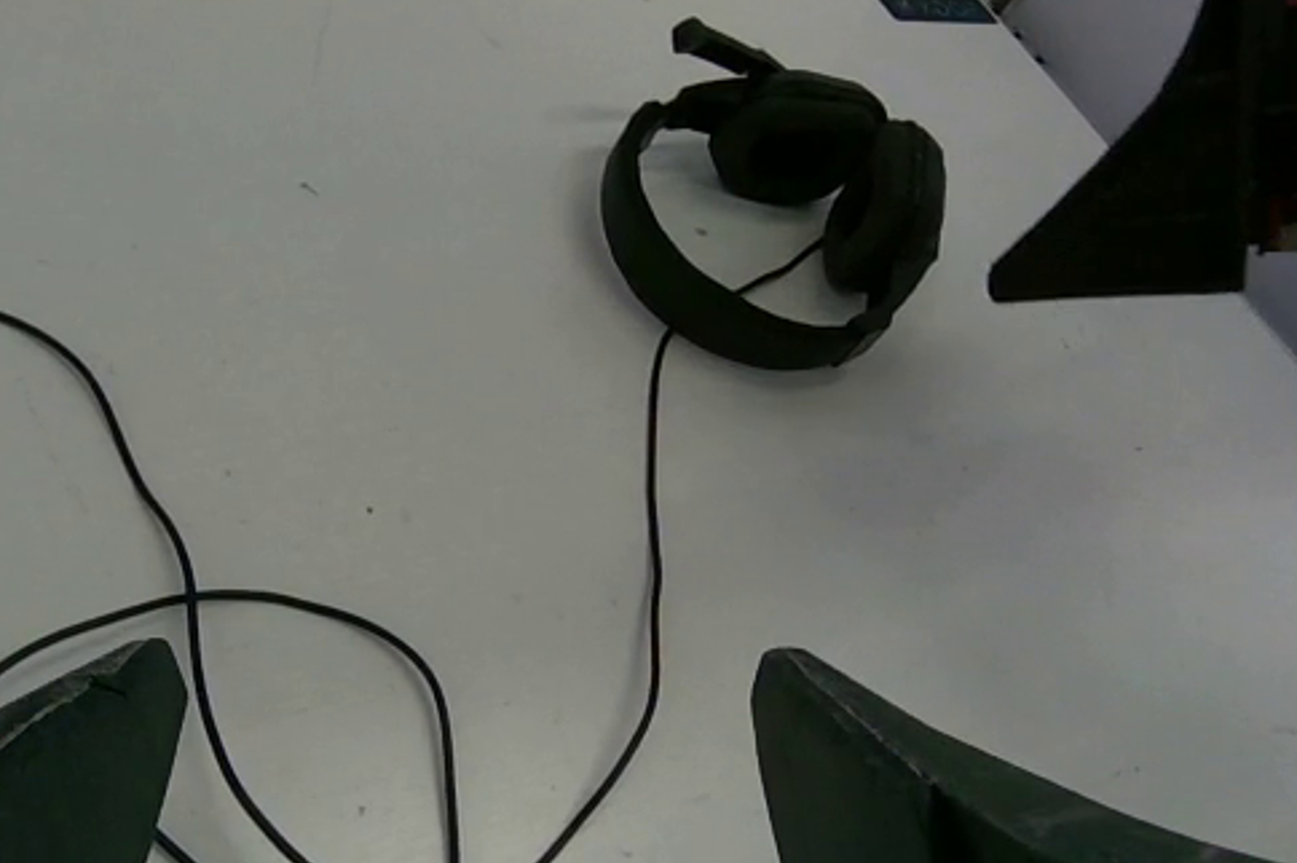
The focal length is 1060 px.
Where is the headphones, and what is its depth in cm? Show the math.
Position in the image: (797, 138)
Edges: (623, 136), (916, 286)
Span in pixels = sqrt((916 - 623)**2 + (286 - 136)**2) = 329 px
Real span ~ 16.2 cm
Distance = focal length * real span / span in pixels = 1060 * 16.2 / 329 = 52.2 cm
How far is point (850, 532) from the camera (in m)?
0.48
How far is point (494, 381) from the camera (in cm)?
46.3
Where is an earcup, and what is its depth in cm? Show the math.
Position in the image: (885, 207)
Edges: (843, 287), (934, 142)
Span in pixels = sqrt((934 - 843)**2 + (287 - 142)**2) = 171 px
Real span ~ 8.2 cm
Distance = focal length * real span / span in pixels = 1060 * 8.2 / 171 = 50.8 cm
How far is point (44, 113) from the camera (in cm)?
46.5
